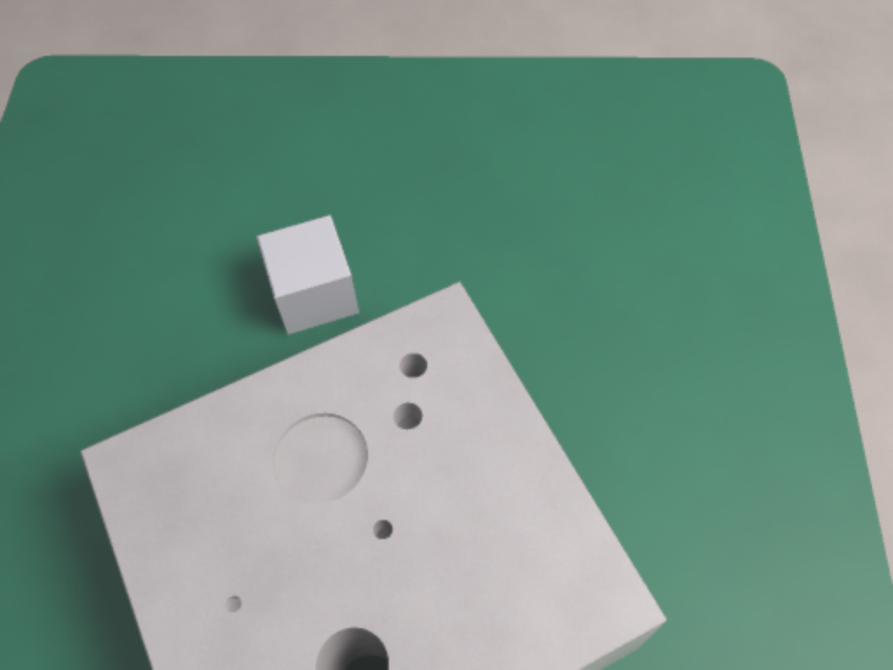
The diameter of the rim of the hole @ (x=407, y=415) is 1.0 centimeters.
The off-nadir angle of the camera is 29 deg.
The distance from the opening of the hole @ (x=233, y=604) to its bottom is 0.3 centimeters.
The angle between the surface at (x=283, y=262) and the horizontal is 0 deg.
